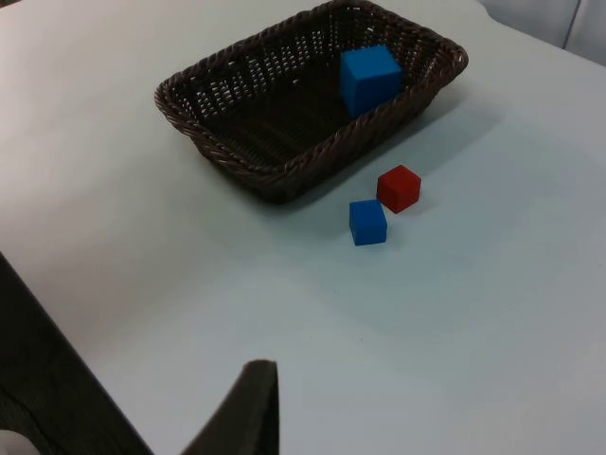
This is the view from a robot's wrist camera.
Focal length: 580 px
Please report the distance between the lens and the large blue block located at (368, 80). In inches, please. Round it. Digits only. 23
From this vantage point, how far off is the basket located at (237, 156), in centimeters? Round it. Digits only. 51
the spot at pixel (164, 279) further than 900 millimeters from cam no
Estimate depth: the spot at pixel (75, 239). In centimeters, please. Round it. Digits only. 53
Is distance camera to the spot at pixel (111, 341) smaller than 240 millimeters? no
